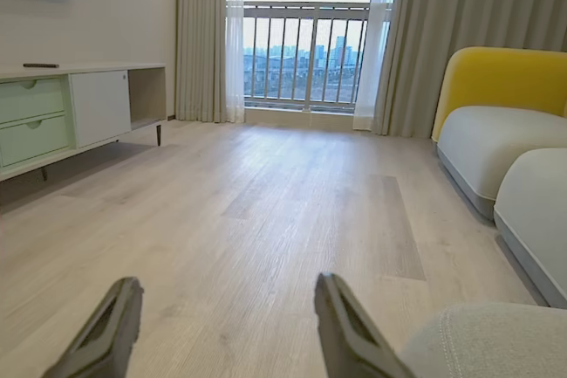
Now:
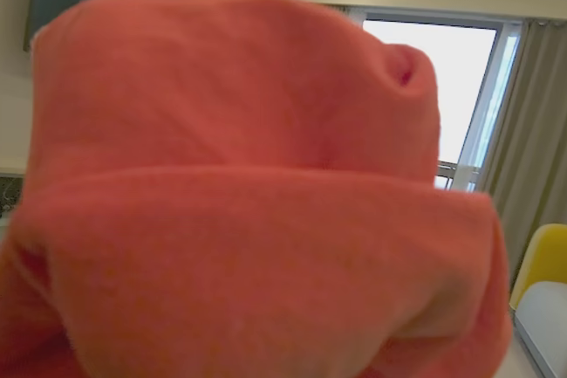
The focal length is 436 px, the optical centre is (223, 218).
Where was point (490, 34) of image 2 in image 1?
out of view
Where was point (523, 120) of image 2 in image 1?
out of view
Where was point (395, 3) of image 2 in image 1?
out of view
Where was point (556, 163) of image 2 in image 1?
out of view
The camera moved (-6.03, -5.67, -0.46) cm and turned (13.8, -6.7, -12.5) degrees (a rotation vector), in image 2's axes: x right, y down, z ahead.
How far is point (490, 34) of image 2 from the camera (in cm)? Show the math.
Same point in image 1: out of view, so can't triangulate
Depth ≈ 330.4 cm
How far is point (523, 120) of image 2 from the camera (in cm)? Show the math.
Same point in image 1: out of view, so can't triangulate
Depth ≈ 316.0 cm
